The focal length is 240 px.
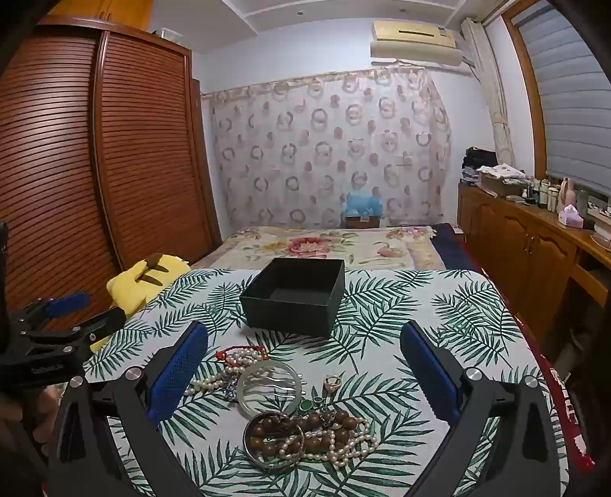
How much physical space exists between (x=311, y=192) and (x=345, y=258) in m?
1.192

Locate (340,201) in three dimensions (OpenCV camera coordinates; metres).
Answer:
(0.333, -0.444, 2.204)

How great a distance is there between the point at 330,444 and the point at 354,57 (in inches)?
98.43

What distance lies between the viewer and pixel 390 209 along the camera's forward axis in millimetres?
2115

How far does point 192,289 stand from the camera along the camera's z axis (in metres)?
0.464

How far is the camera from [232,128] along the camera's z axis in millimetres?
2076

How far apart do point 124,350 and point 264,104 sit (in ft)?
7.490

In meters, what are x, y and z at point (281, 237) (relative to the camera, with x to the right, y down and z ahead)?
(-0.154, -0.068, 1.522)

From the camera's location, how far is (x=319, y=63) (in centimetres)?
172.8

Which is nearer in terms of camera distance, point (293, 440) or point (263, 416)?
point (293, 440)

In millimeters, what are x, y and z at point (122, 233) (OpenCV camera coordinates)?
(-785, -73, 793)

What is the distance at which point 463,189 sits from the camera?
5.901ft

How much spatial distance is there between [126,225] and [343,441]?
108.8 centimetres

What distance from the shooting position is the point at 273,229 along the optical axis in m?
1.634

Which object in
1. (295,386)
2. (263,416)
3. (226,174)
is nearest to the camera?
(263,416)

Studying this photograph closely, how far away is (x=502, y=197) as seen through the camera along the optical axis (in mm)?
1192

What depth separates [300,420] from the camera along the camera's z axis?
18.2cm

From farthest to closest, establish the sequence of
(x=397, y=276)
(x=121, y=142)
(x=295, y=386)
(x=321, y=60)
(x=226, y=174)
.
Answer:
(x=226, y=174) > (x=321, y=60) > (x=121, y=142) > (x=397, y=276) > (x=295, y=386)

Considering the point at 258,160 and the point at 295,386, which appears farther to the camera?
the point at 258,160

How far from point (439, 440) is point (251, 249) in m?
1.302

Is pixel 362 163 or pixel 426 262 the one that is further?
pixel 362 163

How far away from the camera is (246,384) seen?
23.9cm

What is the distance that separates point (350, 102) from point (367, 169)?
25.96 inches
